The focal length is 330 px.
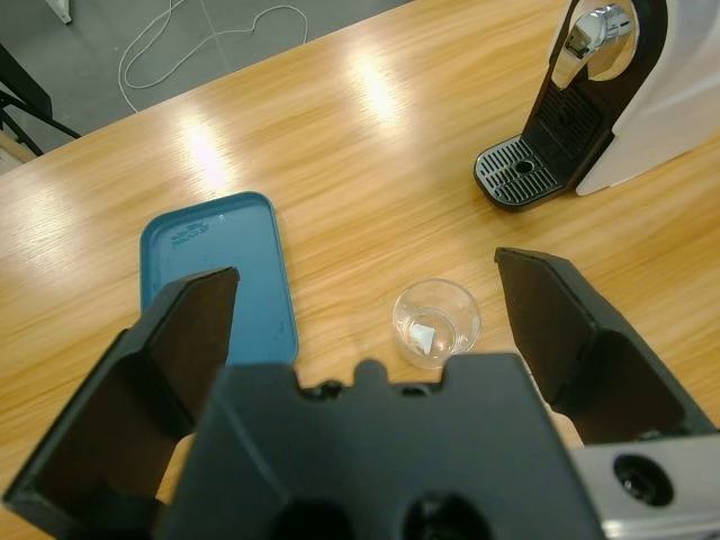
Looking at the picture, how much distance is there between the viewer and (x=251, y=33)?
5.433ft

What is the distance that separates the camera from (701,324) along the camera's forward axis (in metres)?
0.33

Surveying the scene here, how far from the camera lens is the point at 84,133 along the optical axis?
1.54 metres

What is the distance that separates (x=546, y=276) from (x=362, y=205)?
341mm

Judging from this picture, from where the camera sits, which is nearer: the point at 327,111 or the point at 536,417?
the point at 536,417

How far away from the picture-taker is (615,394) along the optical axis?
0.07 m

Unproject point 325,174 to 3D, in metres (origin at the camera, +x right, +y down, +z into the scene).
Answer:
(-0.054, -0.151, 0.432)

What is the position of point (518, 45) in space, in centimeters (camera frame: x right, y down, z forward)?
(21.6, -35.3, 47.3)

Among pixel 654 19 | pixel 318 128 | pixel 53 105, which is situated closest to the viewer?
pixel 654 19

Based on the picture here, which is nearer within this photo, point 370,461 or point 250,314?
point 370,461

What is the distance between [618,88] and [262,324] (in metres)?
0.39

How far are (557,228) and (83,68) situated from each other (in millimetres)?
2437

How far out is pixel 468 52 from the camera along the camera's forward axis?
1.567 ft

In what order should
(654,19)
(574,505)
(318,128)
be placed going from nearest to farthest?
(574,505)
(654,19)
(318,128)

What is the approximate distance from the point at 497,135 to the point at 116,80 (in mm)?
2061

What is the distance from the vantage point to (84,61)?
1723mm

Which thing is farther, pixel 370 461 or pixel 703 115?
pixel 703 115

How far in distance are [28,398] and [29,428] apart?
1.32 inches

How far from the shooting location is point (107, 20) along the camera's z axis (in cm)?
182.4

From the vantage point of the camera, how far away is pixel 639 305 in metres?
0.34

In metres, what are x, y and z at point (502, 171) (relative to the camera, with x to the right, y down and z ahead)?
(0.154, -0.137, 0.380)

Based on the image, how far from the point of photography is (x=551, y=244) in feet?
1.22

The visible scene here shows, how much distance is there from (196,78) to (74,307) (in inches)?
64.59
